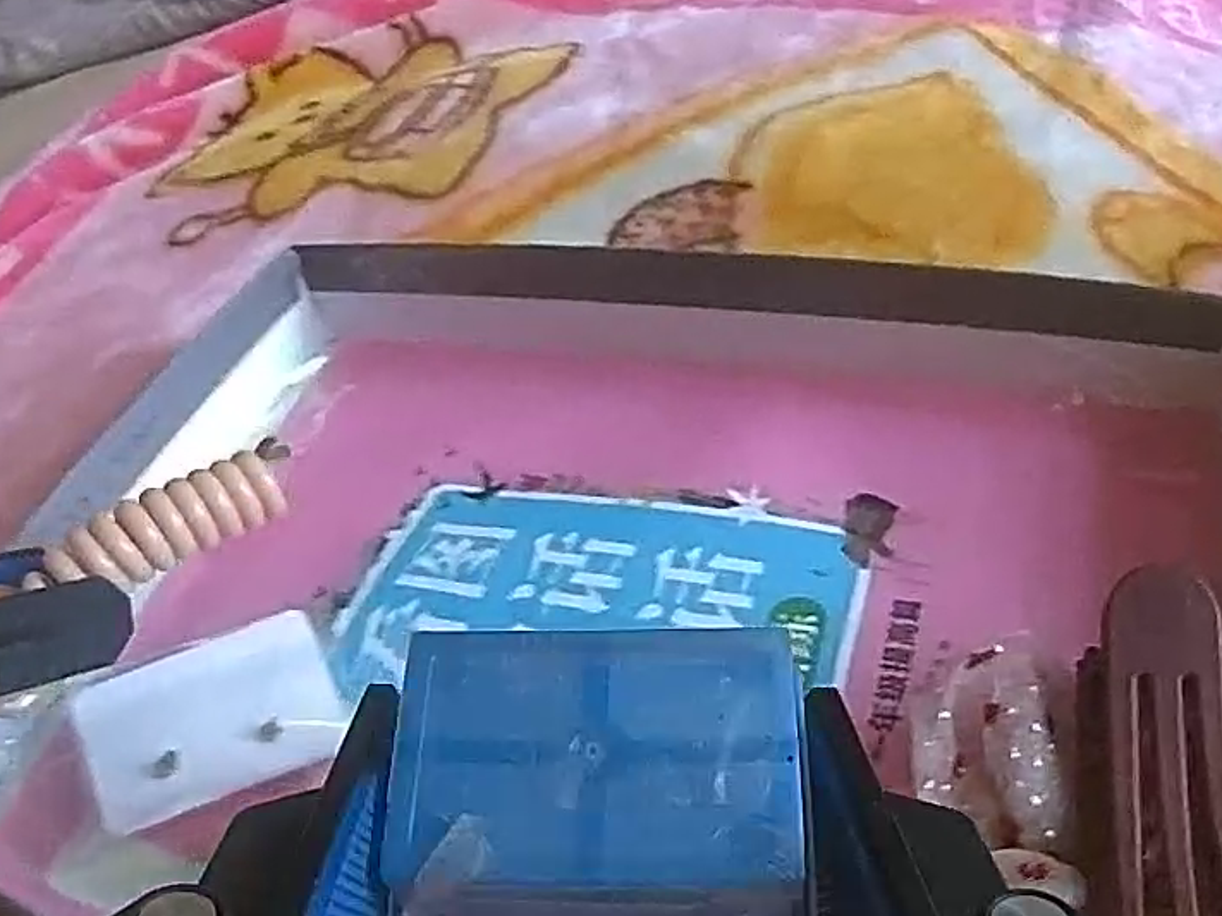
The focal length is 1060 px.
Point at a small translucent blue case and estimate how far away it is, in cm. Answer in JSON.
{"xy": [576, 782], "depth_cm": 9.8}
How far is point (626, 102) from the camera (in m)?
0.459
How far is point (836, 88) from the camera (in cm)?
44.3
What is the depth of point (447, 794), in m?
0.098
